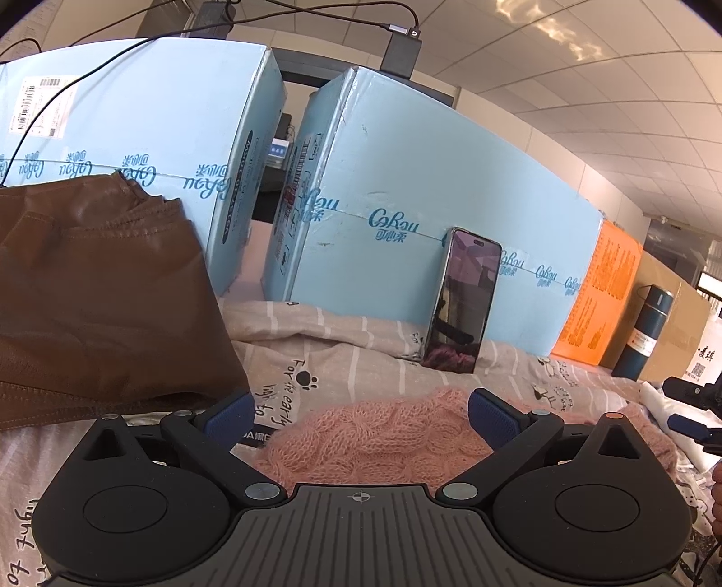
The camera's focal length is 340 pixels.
does point (542, 52) sit closer to the lens than point (539, 85) does
Write 1 for yes and 0 for no.
Answer: 1
How far is point (643, 384) from where the picture was taken? Report lengths in mm. No need to be exact.
Answer: 406 millimeters
Of the two, point (379, 176) and point (136, 368), which is closest to the camera?
Answer: point (136, 368)
Estimate how far from the lens point (99, 343) is. Report lengths in mm. No need to be exact.
Answer: 128 millimeters
How far is point (465, 228) from where the picture was taken? Report lengths in mm. No need to be exact.
Answer: 348 millimeters
Straight-line distance, point (99, 343) to point (643, 384)? Report lengths in mm. No need to be exact.
Answer: 667 millimeters
